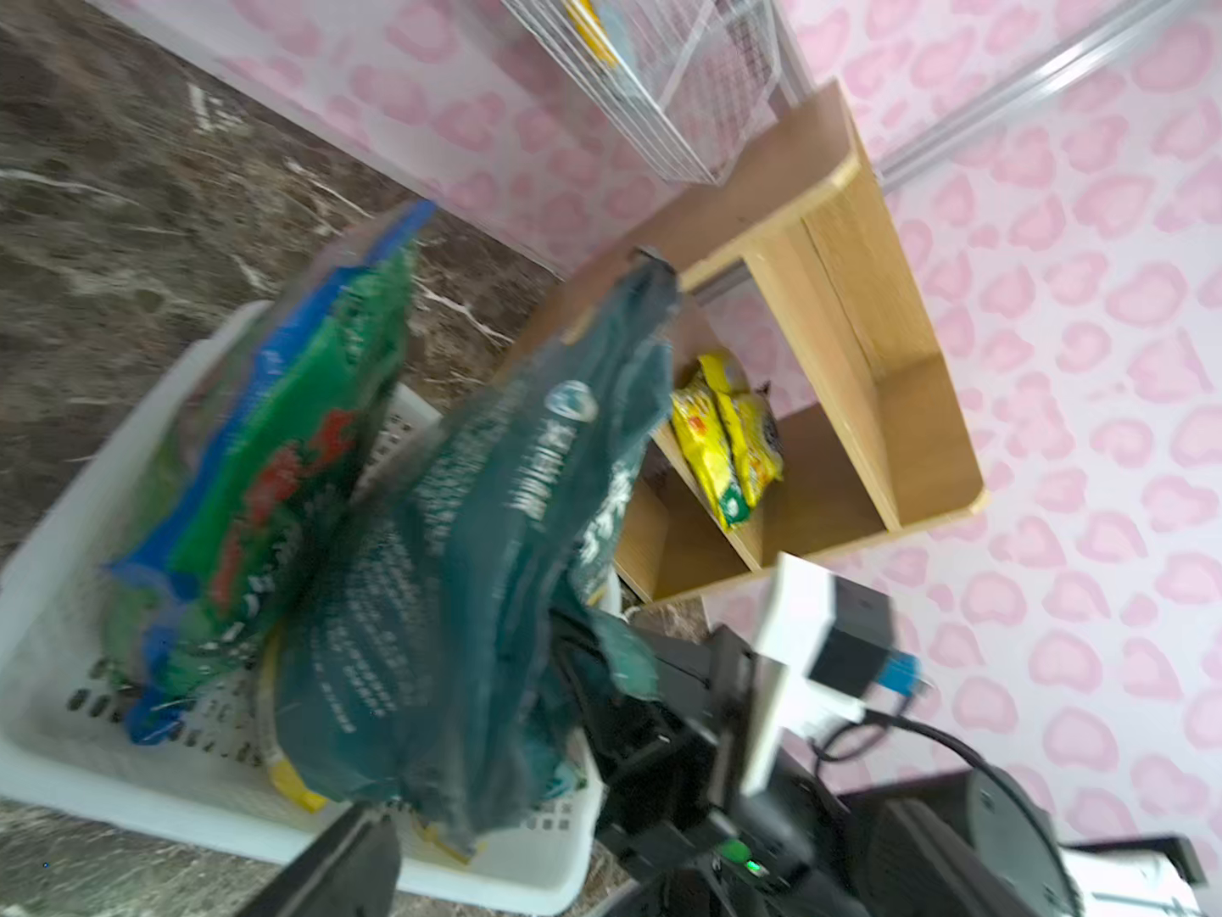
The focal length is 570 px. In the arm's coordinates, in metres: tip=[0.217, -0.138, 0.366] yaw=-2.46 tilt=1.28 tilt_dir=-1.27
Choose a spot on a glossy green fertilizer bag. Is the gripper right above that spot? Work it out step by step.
Glossy green fertilizer bag: at (426, 574)
Spot straight below the gripper: (73, 910)
Error right in the image ≈ 0.012 m
Error up in the image ≈ 0.092 m
Image right, in the arm's axes = (cos(yaw), sin(yaw)) = (cos(-2.46), sin(-2.46)) = (-0.777, -0.630)
Image up, in the arm's axes = (-sin(yaw), cos(yaw)) = (0.630, -0.777)
Move = error right * image right + error up * image up = 0.012 * (-0.777, -0.630) + 0.092 * (0.630, -0.777) = (0.049, -0.079) m
Goal = tip + move = (0.217, -0.138) + (0.049, -0.079) = (0.266, -0.217) m
Distance to move = sqrt(0.049^2 + (-0.079)^2) = 0.093 m
Lined up (within 0.02 m)? 0.093 >= 0.02, so no
